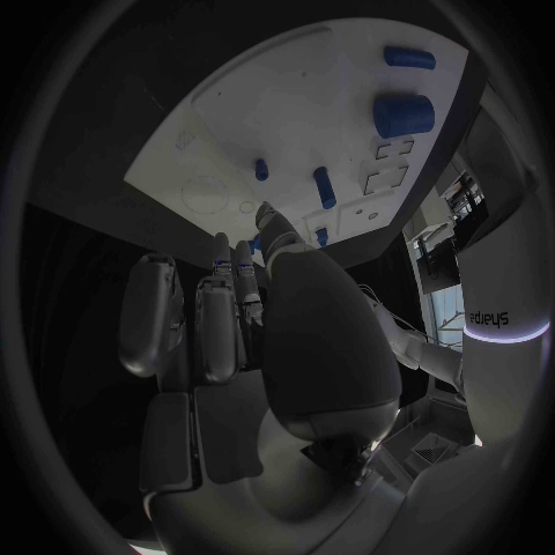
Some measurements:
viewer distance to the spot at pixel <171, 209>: 179 mm
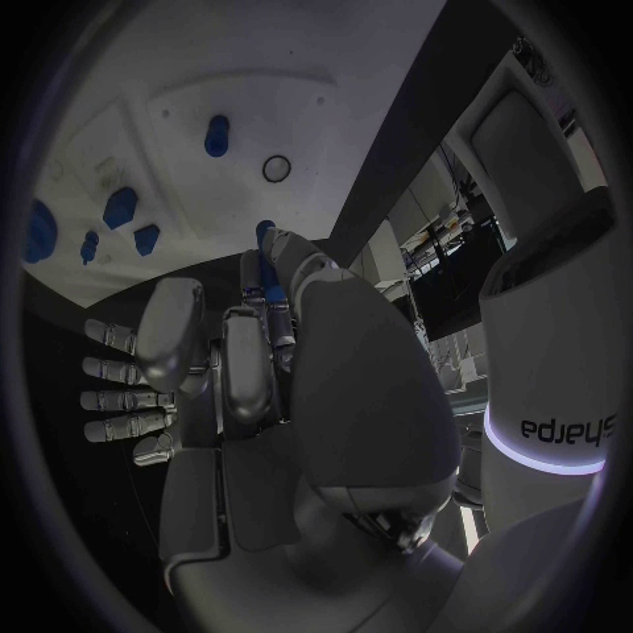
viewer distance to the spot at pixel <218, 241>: 168 mm
